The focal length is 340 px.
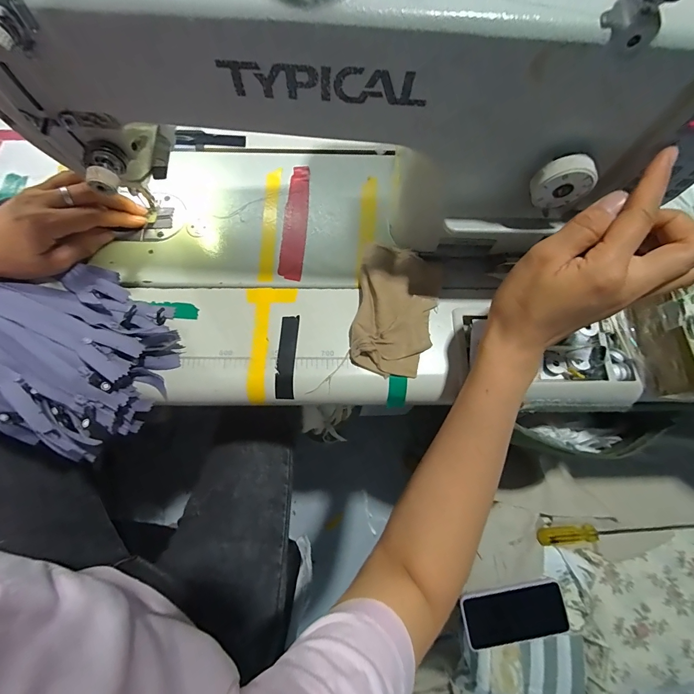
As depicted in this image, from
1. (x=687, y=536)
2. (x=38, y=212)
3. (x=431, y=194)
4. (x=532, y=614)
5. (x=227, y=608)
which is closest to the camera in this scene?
(x=431, y=194)

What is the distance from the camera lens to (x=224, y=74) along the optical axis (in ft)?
0.658

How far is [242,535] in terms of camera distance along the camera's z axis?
17.42 inches

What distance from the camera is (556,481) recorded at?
1.960ft

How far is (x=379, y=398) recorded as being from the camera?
33.8cm

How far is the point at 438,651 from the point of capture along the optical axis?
88.8cm

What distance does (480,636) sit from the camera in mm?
537

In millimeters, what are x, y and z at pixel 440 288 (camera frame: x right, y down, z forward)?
(98, -62, 362)

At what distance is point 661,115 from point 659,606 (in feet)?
2.464

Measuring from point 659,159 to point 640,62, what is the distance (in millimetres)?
64

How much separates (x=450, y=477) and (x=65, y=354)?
349 mm

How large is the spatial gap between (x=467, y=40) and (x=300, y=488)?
1035 millimetres

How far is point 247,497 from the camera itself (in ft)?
1.490

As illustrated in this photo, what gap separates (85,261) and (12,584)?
0.937 feet

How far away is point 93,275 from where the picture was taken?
1.137 ft

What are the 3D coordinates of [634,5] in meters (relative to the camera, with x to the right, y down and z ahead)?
(0.143, -0.170, 0.171)

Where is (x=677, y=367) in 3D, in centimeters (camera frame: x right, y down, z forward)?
(29.6, 1.8, 30.9)

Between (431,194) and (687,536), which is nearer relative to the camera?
(431,194)

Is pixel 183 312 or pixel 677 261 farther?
pixel 183 312

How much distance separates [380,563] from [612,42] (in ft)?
1.267

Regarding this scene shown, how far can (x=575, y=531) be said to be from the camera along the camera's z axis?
0.569 meters

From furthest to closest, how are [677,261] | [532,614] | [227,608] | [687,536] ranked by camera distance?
[687,536]
[532,614]
[227,608]
[677,261]
